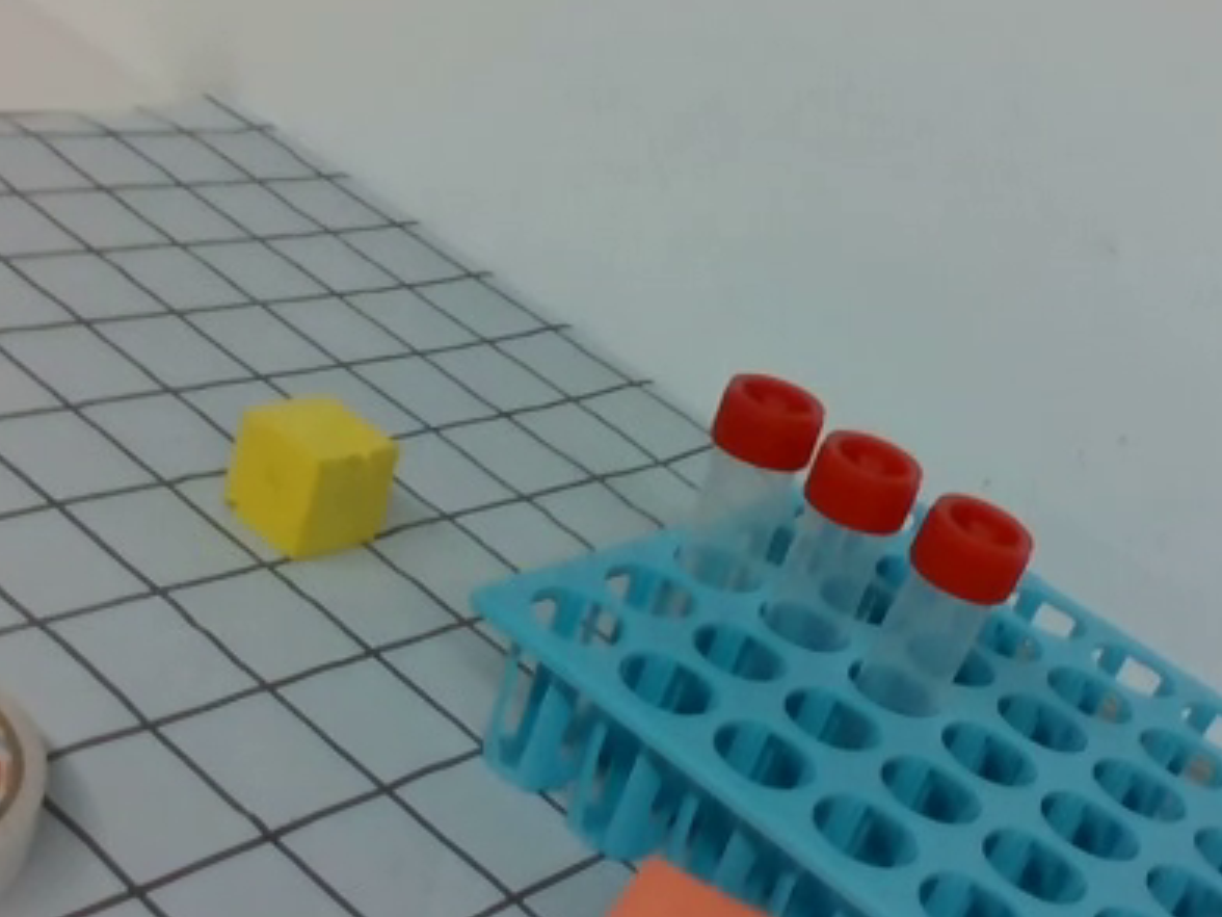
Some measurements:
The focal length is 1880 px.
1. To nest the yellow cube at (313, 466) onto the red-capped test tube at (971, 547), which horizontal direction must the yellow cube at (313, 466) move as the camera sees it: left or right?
right
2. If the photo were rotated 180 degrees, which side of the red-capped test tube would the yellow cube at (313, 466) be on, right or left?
right
